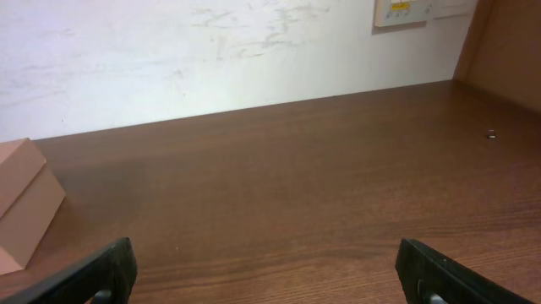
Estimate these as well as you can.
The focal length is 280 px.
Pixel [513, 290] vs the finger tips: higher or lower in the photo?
lower

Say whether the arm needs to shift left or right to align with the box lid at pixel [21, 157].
left

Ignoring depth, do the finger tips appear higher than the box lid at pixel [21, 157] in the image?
no

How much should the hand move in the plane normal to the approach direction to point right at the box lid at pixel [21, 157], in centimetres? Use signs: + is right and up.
[-30.7, -7.6]

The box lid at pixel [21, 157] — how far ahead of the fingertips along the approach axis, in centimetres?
22.9

